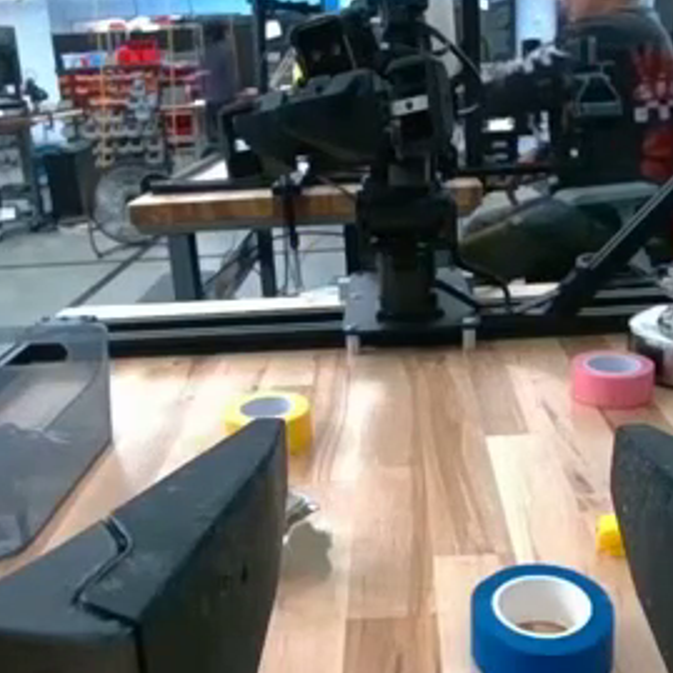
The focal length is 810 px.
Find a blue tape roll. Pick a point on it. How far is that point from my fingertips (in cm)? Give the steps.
Where the fingertips would meet: at (456, 474), depth ≈ 11.0 cm
Blue tape roll: at (544, 661), depth ≈ 35.4 cm
Forward = object depth - fingertip depth = 35.4 - 11.0 = 24.4 cm
Right of the fingertips ≈ 6.1 cm
Down from the fingertips ≈ 12.5 cm
Distance = √(forward² + right² + down²) = √(24.4² + 6.1² + 12.5²) = 28.1 cm
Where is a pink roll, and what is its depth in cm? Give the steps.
Position in the image: (611, 376)
Edges: (571, 379), (654, 379)
Apparent size = 654 - 571 = 83 px
Real size ≈ 6.5 cm
Depth = focal length × real size / apparent size = 810 × 6.5 / 83 = 63.4 cm
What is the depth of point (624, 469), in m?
0.103
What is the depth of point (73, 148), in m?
4.601
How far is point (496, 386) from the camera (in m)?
0.702
